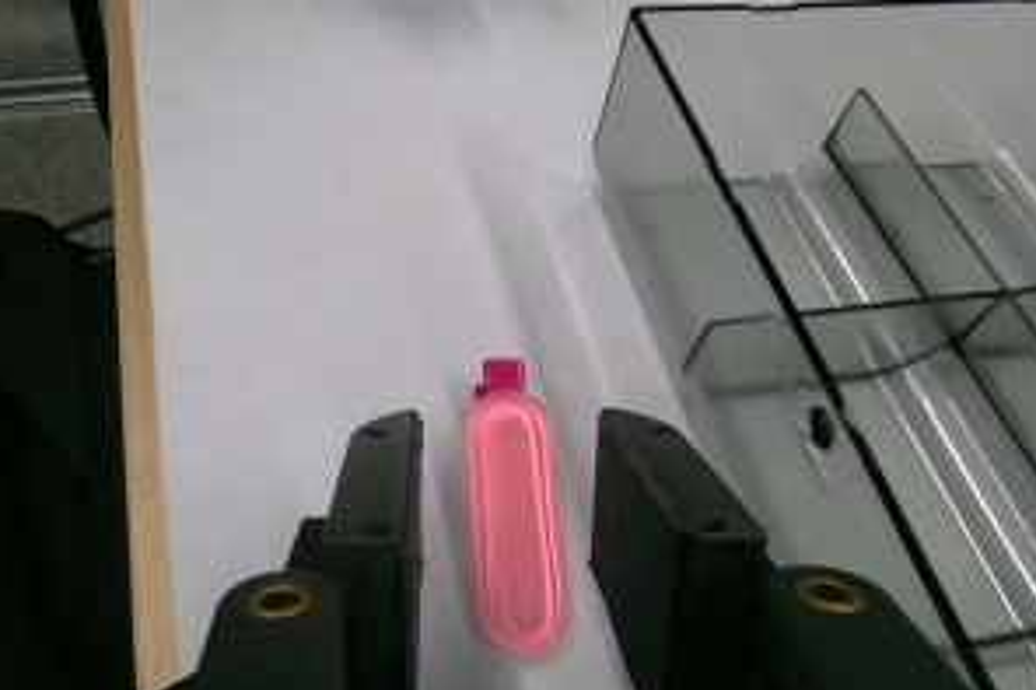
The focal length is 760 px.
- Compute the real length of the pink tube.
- 5.2 cm.
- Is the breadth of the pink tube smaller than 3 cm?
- Yes.
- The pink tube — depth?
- 13.2 cm.
